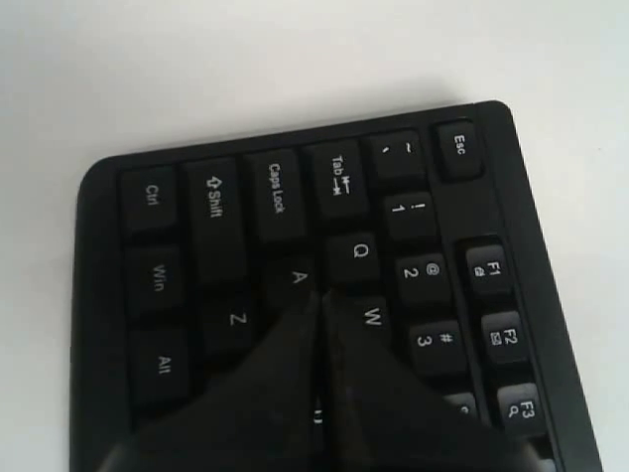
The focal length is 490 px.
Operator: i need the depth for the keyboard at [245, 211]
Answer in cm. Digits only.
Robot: 14.2
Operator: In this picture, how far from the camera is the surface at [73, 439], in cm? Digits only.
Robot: 13.8
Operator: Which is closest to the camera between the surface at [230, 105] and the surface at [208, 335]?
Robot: surface at [208, 335]
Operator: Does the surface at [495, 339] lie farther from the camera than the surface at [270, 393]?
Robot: yes
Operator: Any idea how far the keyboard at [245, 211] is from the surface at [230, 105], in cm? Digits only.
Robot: 4.6
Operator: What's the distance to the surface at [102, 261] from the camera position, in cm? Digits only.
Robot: 14.3
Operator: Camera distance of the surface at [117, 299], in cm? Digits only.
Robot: 14.1
